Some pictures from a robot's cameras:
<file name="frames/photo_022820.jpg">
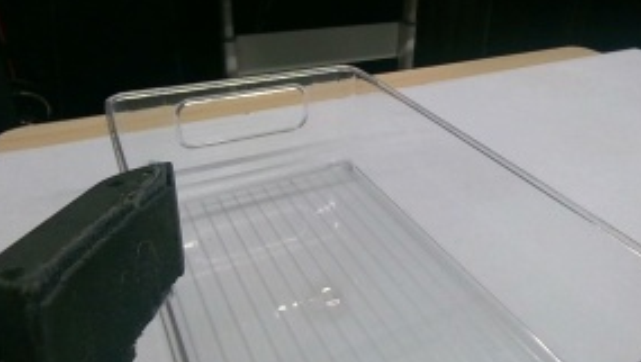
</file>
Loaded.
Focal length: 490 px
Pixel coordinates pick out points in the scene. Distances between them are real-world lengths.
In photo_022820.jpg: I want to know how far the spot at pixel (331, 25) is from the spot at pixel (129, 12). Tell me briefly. Approximately 0.91 metres.
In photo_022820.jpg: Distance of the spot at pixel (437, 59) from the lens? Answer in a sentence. It's about 2.36 metres away.
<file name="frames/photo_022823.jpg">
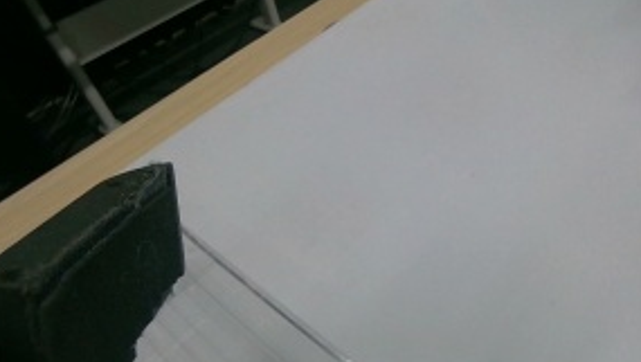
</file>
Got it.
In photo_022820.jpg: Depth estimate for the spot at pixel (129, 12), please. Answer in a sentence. It's 1.31 metres away.
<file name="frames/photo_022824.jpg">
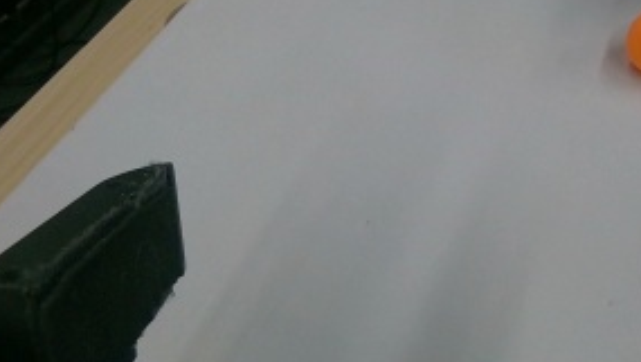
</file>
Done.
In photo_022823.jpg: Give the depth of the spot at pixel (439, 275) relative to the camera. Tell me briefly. Estimated at 0.28 metres.
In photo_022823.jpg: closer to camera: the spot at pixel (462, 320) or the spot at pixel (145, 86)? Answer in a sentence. The spot at pixel (462, 320) is closer to the camera.
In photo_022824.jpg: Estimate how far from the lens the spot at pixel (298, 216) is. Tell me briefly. Somewhere near 0.29 metres.
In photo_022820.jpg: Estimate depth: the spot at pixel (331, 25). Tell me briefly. About 2.01 metres from the camera.
